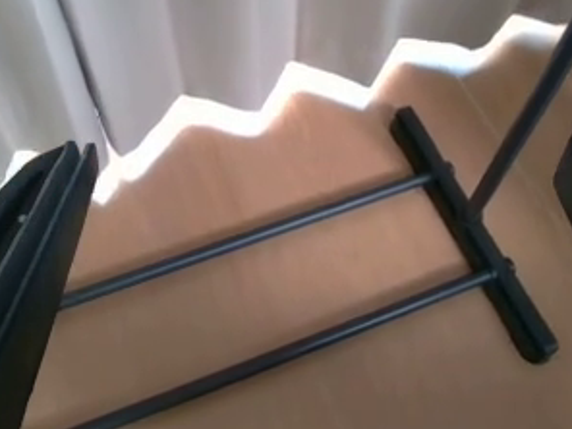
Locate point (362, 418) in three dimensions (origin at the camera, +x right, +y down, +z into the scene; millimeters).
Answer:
(93, 246, 775)

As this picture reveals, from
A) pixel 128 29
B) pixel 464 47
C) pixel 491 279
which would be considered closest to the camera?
pixel 128 29

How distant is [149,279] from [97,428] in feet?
0.644

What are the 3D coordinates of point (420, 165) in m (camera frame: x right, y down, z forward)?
(0.200, -0.073, 0.939)

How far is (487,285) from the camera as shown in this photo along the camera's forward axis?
2.793 ft

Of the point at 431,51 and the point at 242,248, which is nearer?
the point at 242,248

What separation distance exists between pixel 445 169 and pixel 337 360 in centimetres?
32.0

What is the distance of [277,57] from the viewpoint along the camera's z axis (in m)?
0.893

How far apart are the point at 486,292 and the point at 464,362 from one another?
0.102 m

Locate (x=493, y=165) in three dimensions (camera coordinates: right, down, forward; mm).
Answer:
(249, -59, 755)

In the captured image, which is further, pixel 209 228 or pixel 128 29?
pixel 209 228

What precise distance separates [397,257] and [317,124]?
0.250 m

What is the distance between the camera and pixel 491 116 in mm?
1009

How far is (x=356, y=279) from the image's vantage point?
0.863 metres

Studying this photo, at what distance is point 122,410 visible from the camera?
0.759 meters

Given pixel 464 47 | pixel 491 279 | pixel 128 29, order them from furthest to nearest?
pixel 464 47 > pixel 491 279 > pixel 128 29

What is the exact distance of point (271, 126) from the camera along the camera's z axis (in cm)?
98.1

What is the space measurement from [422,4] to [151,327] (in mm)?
624

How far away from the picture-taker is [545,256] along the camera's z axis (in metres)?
0.890

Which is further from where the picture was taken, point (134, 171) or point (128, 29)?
point (134, 171)

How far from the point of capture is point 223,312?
83.4 centimetres

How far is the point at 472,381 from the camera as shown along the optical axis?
802mm

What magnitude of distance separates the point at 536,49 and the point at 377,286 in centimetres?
54.6
